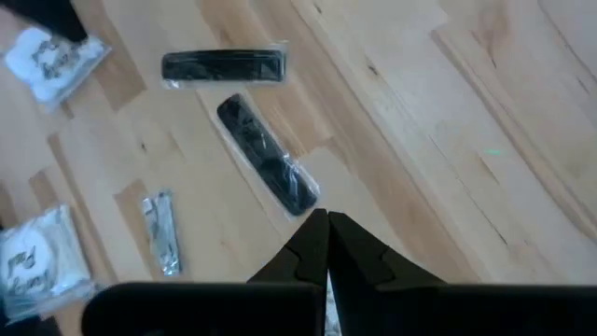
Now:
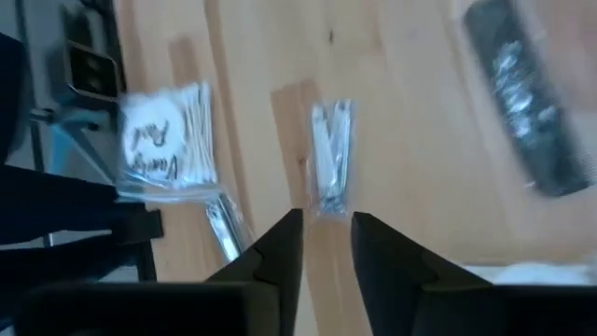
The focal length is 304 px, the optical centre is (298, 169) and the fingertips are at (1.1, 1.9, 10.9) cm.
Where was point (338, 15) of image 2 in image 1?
[142, 129]
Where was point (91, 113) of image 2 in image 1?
out of view
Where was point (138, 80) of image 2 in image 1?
[12, 218]
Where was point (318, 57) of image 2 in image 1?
[138, 162]
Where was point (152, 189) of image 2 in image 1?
[36, 302]
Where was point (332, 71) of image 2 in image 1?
[150, 169]
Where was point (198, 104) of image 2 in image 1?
[57, 223]
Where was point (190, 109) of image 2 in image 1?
[53, 229]
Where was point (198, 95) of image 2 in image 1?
[56, 216]
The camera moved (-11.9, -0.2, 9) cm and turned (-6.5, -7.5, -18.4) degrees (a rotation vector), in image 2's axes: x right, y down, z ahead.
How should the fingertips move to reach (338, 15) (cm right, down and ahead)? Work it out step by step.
Same point in image 1: (142, 129)
Lens distortion: small
With the camera's turn undone = (142, 129) rotated by (6.5, 7.5, 18.4) degrees = (210, 56)
Disparity in x = 210 - 338 = -128 px
Pixels from centre = 210 - 298 = -88 px
Depth = (focal length × move right - pixels from centre × move ahead) / disparity = (304 × (-11.9) - (-88) × 9) / (-128) = (-3617.6 - (-792)) / (-128) = -2825.6 / (-128) = 22.1 cm
Right of the camera = (x - centre x) × depth / focal length = (338 - 298) × 22.1 / 304 = 2.9 cm
Down from the camera = (y - centre y) × depth / focal length = (15 - 169) × 22.1 / 304 = -11.2 cm
Offset = (right, down, depth) - fingertips = (2.9, -11.2, 22.1) - (1.1, 1.9, 10.9) = (1.8, -13.1, 11.2) cm
If I closed now, would that point be between the fingertips? no
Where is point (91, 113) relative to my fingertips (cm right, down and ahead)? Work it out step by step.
Same point in image 1: out of view, so can't triangulate
Depth ≈ 27.6 cm
Right of the camera ≈ -19.0 cm
Down from the camera ≈ -5.1 cm
Offset = (right, down, depth) - fingertips = (-19.0, -5.1, 27.6) - (1.1, 1.9, 10.9) = (-20.1, -7.0, 16.7) cm
If I closed now, would that point be between the fingertips? no
